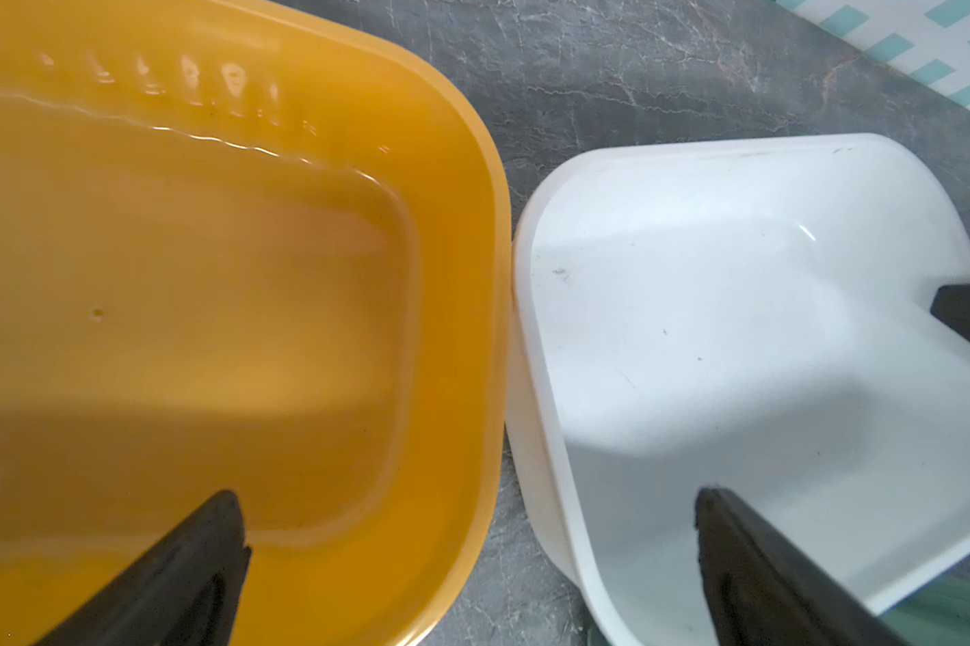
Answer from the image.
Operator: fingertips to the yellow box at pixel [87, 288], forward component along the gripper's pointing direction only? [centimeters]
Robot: 7.1 centimetres along the approach axis.
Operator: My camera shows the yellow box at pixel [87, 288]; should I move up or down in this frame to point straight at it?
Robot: Shift up, then it points at the yellow box at pixel [87, 288].
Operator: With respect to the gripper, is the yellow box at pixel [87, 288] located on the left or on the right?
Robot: Left, judging by the image.
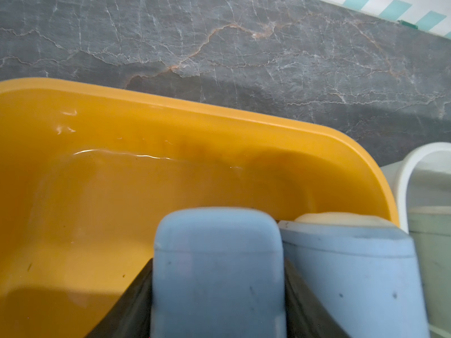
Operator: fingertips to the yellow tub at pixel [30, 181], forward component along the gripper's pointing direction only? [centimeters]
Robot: 4.9 centimetres along the approach axis.
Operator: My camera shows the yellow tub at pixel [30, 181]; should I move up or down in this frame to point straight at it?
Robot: Shift up, then it points at the yellow tub at pixel [30, 181].
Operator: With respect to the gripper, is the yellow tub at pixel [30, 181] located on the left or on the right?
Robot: Left, judging by the image.
